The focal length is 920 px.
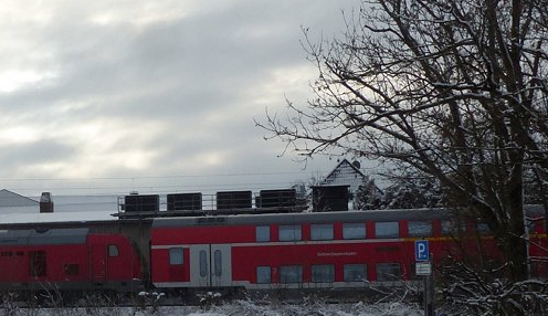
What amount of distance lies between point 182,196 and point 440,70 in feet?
103

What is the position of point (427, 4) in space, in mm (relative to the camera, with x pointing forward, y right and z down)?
(16945, 2665, -2720)

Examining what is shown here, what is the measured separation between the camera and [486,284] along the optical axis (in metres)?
18.2

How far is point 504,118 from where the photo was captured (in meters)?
15.9

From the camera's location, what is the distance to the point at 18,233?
39924 mm

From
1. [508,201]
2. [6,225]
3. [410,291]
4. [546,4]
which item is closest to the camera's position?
[546,4]

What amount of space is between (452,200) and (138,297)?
21140mm

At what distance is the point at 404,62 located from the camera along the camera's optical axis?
51.5 feet

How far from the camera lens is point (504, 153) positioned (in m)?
16.5

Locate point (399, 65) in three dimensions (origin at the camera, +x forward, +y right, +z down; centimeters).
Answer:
(1619, 209, -157)

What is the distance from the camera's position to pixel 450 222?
21420 millimetres

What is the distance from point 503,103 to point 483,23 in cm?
165

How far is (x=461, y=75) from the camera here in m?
16.5

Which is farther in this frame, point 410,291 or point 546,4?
point 410,291

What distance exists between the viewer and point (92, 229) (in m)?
42.7

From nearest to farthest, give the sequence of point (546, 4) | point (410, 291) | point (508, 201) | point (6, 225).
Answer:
point (546, 4)
point (508, 201)
point (410, 291)
point (6, 225)

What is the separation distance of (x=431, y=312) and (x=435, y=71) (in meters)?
10.9

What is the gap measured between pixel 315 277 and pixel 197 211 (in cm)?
792

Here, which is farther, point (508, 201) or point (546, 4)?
point (508, 201)

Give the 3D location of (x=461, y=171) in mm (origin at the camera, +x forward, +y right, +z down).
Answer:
(17368, 3320, 246)

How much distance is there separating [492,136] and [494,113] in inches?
62.9

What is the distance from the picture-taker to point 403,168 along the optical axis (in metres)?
18.3
